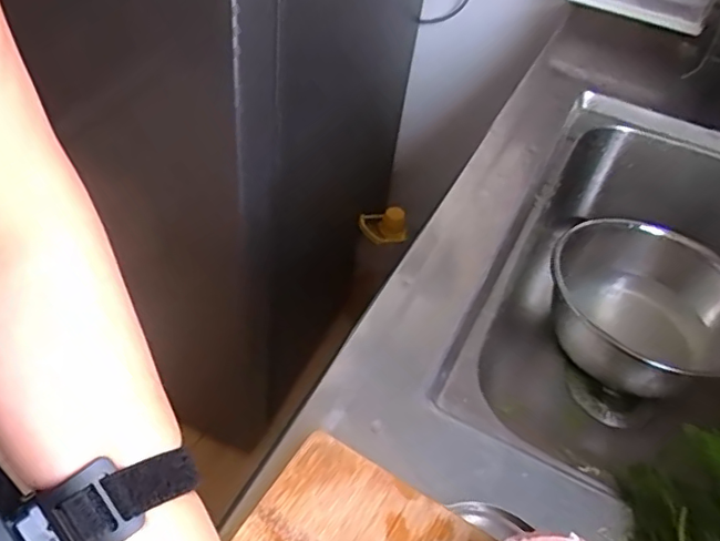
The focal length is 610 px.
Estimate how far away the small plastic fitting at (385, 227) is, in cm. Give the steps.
Endpoints: (358, 225), (406, 225)
Actual size ≈ 10.4 cm
Size in pixels = 406 - 358 = 48 px
Depth = focal length * actual size / size in pixels = 610 * 10.4 / 48 = 132.2 cm
